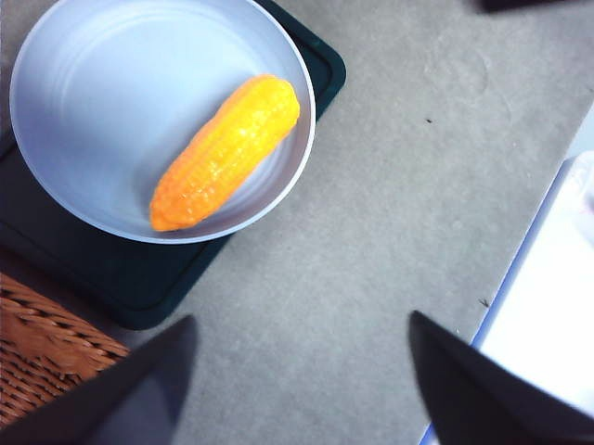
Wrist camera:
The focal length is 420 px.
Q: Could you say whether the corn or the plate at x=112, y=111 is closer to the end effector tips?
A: the corn
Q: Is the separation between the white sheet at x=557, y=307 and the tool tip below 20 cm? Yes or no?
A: no
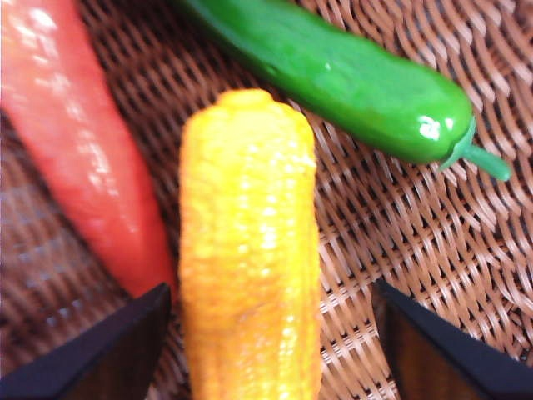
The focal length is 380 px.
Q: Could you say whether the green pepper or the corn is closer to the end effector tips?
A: the corn
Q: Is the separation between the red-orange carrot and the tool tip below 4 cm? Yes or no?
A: no
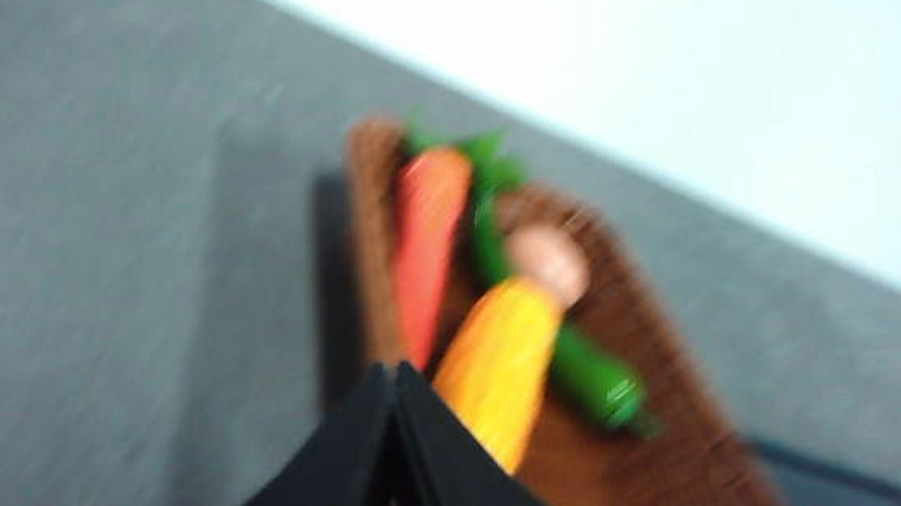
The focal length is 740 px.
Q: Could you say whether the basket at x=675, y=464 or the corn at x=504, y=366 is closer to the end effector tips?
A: the corn
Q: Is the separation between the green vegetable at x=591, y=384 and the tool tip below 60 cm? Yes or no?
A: yes
